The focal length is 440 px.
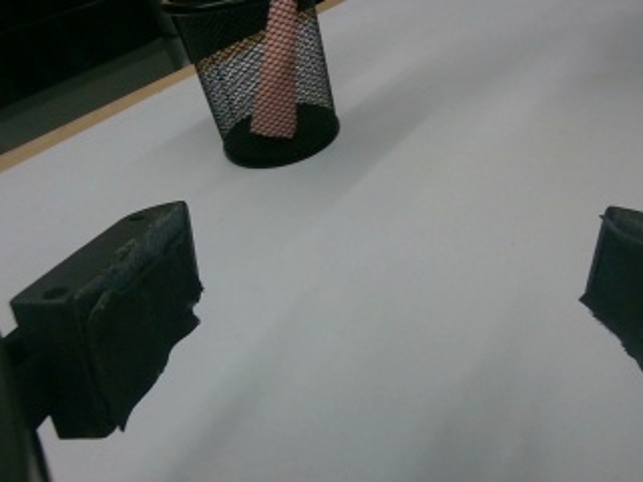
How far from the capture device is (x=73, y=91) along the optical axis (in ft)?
5.170

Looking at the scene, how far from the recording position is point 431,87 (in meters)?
0.331

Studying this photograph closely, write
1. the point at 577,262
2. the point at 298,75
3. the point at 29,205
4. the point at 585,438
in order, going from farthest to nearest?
the point at 29,205 → the point at 298,75 → the point at 577,262 → the point at 585,438

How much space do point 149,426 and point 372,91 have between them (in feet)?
0.919

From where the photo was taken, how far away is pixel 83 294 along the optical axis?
6.6 cm

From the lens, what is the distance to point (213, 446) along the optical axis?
0.151m

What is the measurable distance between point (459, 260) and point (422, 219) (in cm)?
3.4

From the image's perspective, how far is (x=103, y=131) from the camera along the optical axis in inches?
15.40

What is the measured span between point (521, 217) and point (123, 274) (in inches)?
7.27

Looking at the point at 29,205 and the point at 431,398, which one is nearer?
the point at 431,398

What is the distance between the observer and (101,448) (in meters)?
0.160

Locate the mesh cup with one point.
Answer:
(260, 85)

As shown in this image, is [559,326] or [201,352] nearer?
[559,326]

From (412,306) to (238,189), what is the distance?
143 mm

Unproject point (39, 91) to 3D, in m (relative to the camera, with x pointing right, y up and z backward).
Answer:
(-0.936, 0.500, -1.527)

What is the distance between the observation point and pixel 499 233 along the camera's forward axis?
0.199 meters

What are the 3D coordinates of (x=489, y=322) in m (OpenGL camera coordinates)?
(0.065, -0.032, -0.164)

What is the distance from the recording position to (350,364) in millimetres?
163
